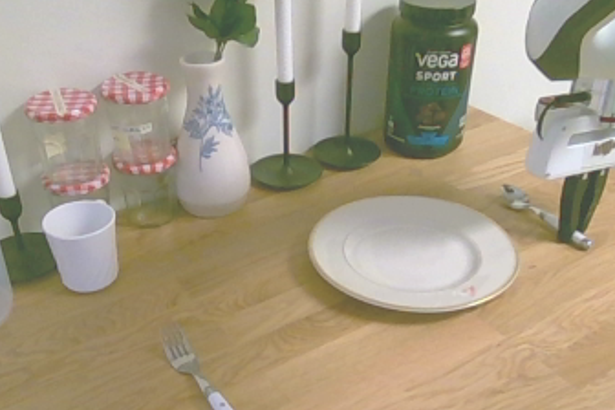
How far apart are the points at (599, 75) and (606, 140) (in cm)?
15.7
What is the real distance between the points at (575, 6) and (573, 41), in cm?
3.4
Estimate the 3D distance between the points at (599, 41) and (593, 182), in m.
0.250
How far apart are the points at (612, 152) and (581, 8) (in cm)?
27.9
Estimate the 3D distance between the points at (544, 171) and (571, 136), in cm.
5.1
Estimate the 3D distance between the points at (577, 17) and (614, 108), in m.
0.197
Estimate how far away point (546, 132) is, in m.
0.822
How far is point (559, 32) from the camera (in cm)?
68.7
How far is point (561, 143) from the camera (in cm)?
82.7
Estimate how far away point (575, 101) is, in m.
0.825
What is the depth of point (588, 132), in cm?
84.4
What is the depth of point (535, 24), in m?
0.719
